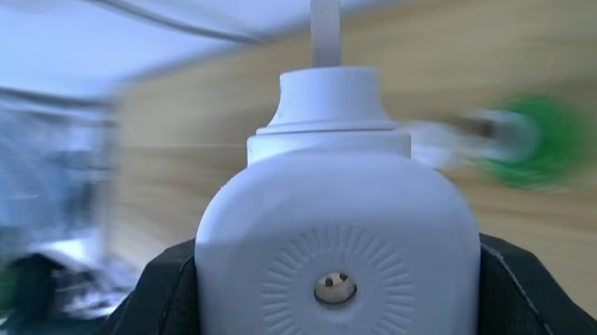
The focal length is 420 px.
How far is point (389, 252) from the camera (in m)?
0.08
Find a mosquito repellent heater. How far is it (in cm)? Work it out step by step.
Position in the image: (338, 287)
Opposite edges: (204, 213), (471, 213)
Size in the image = 471 − 204 = 267 px
Actual size ≈ 5.2 cm
Distance from the camera = focal length × actual size / size in the image = 420 × 5.2 / 267 = 8.2 cm
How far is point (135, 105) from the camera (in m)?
0.75
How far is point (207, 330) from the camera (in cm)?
8.1
